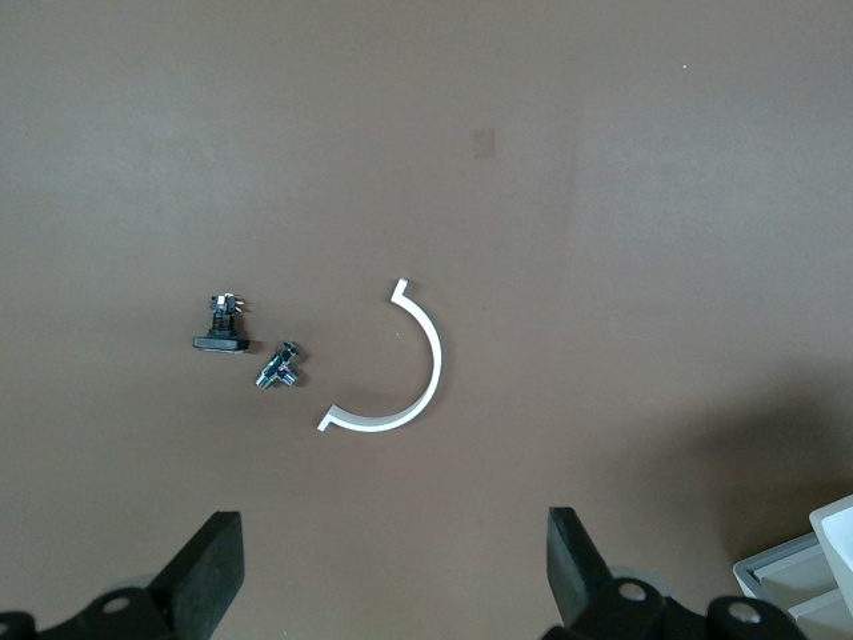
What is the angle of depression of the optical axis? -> 81 degrees
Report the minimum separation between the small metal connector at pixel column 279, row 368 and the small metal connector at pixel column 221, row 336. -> 2.9 centimeters
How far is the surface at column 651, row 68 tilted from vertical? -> 90 degrees
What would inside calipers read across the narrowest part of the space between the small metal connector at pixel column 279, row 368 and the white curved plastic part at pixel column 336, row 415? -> 4.9 centimeters
